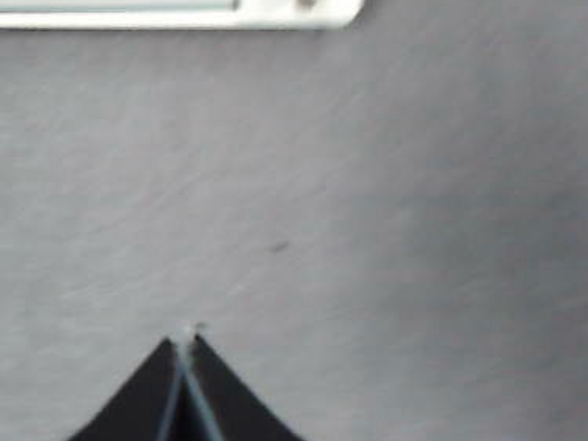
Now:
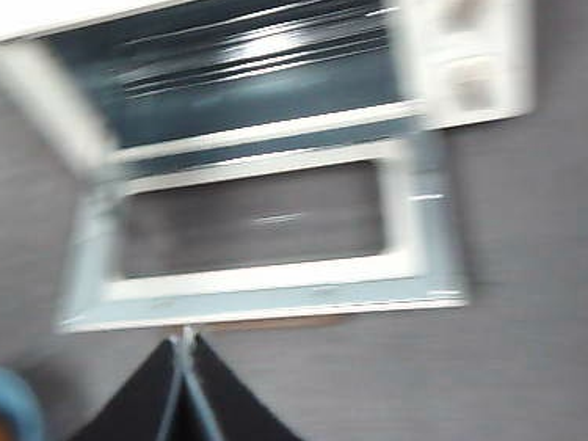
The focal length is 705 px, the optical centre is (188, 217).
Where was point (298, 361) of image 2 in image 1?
[26, 337]
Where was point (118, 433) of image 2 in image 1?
on the gripper
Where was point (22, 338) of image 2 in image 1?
out of view
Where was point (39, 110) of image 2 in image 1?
out of view
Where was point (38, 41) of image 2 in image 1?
out of view
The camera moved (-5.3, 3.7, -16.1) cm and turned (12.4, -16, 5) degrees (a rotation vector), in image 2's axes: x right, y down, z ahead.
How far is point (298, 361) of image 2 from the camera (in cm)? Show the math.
Same point in image 1: (26, 337)
Lens distortion: small
Without the rotation = (26, 337) rotated by (-12.4, 16, -5) degrees = (241, 504)
Shift in y = 504 - 361 = 143 px
Pixels from centre = 504 - 217 = 287 px
Depth = (focal length * move down - pixels from centre * move ahead) / shift = (705 * 3.7 - 287 * (-16.1)) / 143 = (2608.5 - (-4620.7)) / 143 = 7229.2 / 143 = 50.6 cm
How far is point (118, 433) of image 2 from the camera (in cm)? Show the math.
Same point in image 1: it moves with the camera, so can't triangulate
Depth by eye ≈ 9.1 cm
